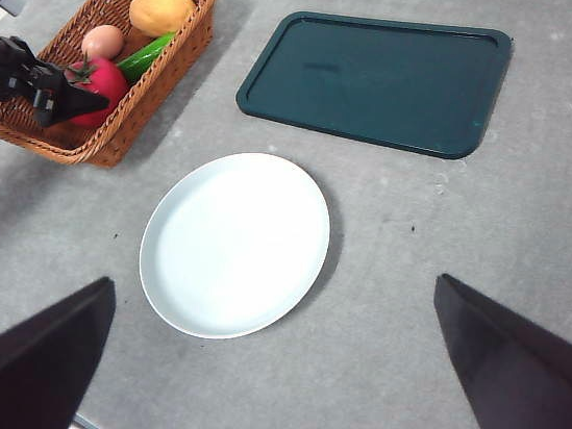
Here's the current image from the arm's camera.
Q: Must the jaws be moved left so they line up with the plate at pixel [235, 242]?
A: yes
Q: Check whether the dark tray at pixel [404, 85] lies right of the TCP.
A: yes
Q: How far to go forward till I'm level with the plate at pixel [235, 242] in cm? A rough figure will do. Answer in a sentence.
A: I'd say 29 cm.
Q: Distance of the dark tray from the lens in cm? A rough figure will do. Tell me briefly.
A: Maybe 49 cm.
